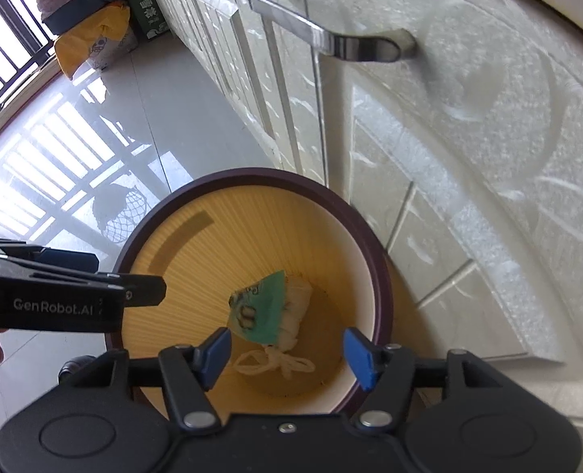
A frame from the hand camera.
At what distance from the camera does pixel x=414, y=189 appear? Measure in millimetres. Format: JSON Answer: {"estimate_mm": 138}
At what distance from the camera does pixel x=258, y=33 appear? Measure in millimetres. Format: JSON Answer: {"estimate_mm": 205}
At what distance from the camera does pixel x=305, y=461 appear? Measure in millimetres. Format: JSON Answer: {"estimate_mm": 43}
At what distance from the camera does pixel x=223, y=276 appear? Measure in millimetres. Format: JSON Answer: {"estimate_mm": 395}
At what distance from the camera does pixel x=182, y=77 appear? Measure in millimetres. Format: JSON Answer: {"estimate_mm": 793}
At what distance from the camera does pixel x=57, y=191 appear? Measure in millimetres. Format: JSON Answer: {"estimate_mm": 707}
